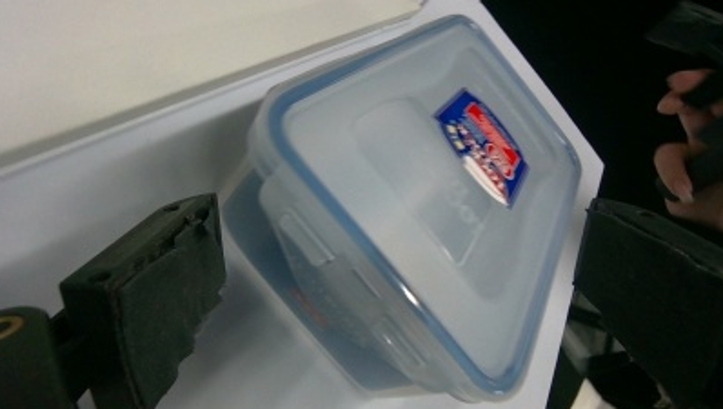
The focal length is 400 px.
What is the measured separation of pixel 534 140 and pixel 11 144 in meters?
0.225

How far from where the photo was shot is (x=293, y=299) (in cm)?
15.9

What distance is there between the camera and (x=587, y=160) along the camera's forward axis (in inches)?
17.63

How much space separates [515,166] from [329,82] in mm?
101

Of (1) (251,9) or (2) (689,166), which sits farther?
(2) (689,166)

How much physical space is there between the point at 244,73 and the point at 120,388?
16.6 cm

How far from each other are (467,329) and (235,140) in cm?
13.1

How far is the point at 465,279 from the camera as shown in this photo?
0.436 ft

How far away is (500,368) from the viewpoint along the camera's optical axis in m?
0.125

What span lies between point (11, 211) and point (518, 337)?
17.2 cm

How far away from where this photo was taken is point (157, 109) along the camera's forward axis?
164 millimetres

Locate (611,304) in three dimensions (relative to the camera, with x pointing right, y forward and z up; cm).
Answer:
(5.2, 8.2, -2.1)

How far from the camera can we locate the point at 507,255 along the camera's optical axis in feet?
0.501

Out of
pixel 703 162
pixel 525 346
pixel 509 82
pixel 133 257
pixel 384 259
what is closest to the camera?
pixel 133 257

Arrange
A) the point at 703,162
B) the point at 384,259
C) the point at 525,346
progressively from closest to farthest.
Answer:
the point at 384,259 < the point at 525,346 < the point at 703,162

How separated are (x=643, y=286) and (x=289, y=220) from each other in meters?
0.085

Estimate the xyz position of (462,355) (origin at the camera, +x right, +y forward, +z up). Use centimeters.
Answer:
(3.0, 11.6, -4.4)

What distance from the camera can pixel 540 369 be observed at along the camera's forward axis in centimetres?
24.2

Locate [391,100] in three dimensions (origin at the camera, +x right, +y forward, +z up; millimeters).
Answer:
(12, 152, 40)

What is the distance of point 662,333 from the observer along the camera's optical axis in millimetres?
70

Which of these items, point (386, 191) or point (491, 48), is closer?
point (386, 191)

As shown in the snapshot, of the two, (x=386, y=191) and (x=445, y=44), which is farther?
(x=445, y=44)

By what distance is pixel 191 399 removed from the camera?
0.432 ft
